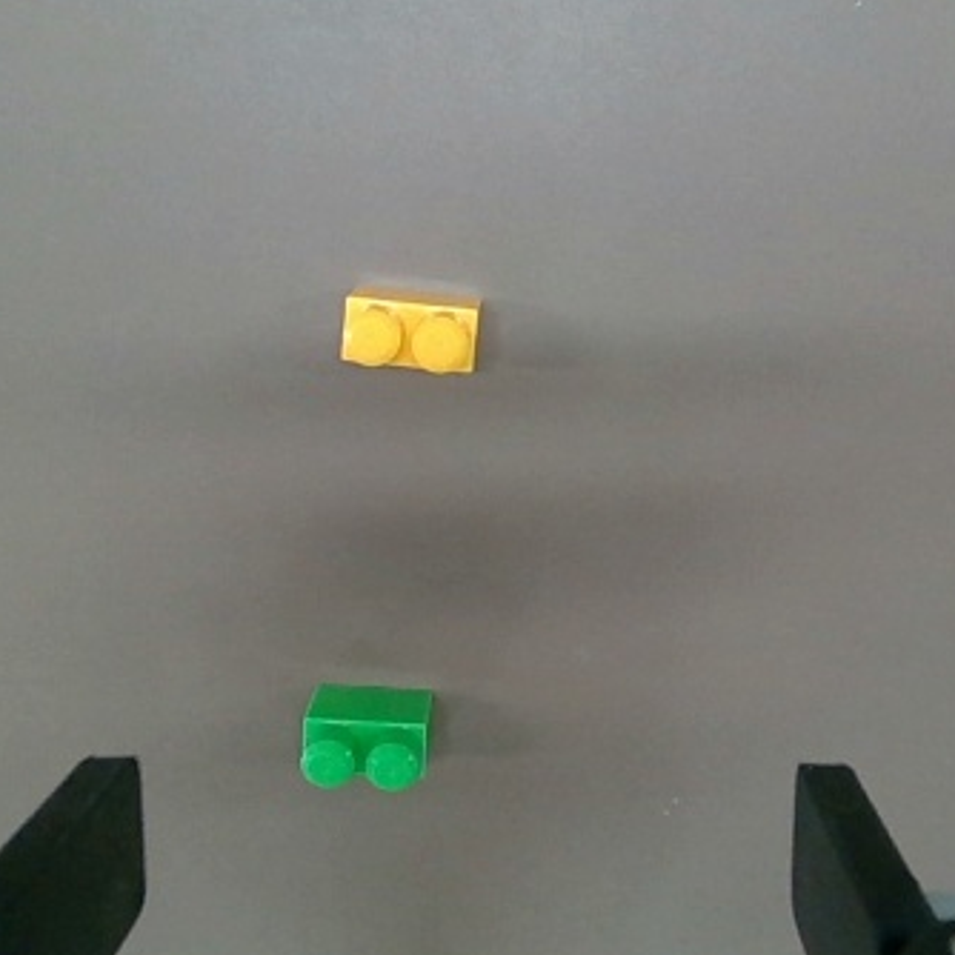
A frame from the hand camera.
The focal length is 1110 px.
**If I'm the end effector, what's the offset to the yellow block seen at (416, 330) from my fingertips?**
5.0 centimetres to the left, 4.9 centimetres up and 36.0 centimetres forward in the hand's frame.

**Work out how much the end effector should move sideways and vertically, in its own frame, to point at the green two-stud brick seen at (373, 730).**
The in-plane displacement from the gripper axis to the green two-stud brick seen at (373, 730) amounts to 7.7 centimetres to the left and 15.6 centimetres down.

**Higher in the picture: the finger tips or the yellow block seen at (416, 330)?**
In the picture, the yellow block seen at (416, 330) appears higher than the finger tips.

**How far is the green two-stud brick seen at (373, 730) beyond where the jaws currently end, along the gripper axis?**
About 38.6 centimetres along the axis.

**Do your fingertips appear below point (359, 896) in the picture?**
No.

